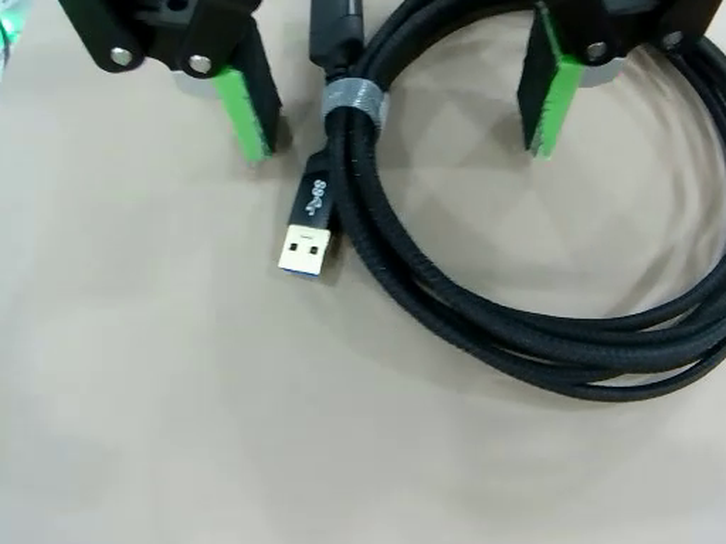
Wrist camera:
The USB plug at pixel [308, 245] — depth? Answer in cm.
13.7 centimeters
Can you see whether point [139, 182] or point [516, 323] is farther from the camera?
point [139, 182]
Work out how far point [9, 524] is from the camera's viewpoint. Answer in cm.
12.4 centimeters
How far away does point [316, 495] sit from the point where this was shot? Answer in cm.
12.6 centimeters
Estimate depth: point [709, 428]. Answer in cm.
12.4 centimeters
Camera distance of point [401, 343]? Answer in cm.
13.6 centimeters
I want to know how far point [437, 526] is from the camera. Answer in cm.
12.2 centimeters
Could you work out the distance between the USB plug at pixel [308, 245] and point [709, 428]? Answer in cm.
13.0 centimeters
